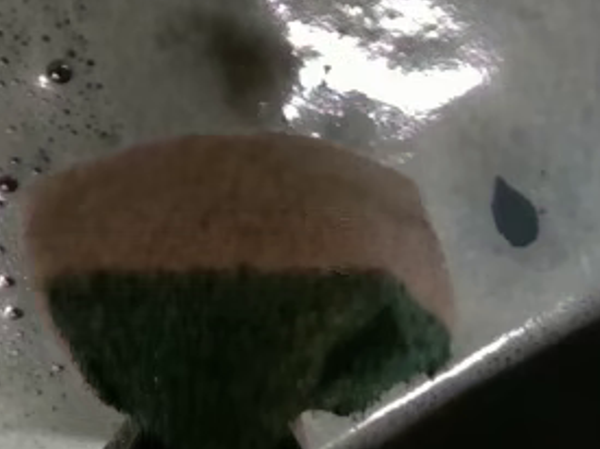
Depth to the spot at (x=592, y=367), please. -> 6.1 inches.
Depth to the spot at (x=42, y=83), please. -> 4.6 inches.
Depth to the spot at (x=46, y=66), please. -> 4.5 inches.
